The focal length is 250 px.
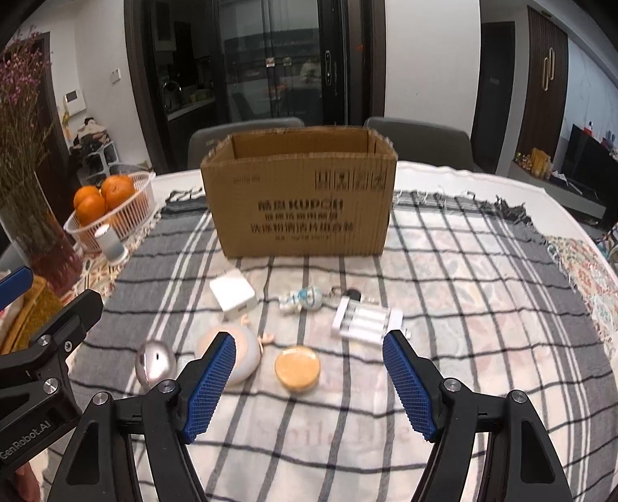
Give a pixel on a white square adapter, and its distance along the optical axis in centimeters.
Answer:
[233, 293], 29.1 centimeters

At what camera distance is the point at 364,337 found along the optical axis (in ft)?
0.833

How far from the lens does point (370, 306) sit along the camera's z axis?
285 millimetres

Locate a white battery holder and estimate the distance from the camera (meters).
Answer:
[366,319], 0.271 meters

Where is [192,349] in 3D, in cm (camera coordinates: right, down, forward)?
(-13.7, 11.2, 25.5)

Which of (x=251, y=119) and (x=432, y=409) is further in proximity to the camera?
(x=251, y=119)

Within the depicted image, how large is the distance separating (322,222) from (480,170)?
10.814 ft

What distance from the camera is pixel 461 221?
0.428 metres

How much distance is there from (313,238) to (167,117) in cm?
188.6

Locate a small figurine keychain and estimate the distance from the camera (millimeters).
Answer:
(307, 299), 281 millimeters

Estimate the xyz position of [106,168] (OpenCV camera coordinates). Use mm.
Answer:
(-1450, -630, 1308)

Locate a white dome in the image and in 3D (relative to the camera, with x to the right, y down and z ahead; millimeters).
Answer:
(244,356), at (-63, 101, 222)

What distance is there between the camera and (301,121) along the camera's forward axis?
2.124ft

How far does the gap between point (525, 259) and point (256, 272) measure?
0.473 meters

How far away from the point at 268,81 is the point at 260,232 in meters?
1.393

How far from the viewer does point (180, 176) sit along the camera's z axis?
2.198 feet

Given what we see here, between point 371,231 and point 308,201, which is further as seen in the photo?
point 371,231

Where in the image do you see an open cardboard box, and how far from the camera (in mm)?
[301, 205], 301 mm

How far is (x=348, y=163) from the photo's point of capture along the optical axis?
263 mm

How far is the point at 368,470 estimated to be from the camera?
0.153 metres

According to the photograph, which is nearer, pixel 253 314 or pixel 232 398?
pixel 232 398

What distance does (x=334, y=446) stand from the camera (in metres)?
0.175

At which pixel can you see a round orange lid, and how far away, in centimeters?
[298, 368], 20.1 centimeters
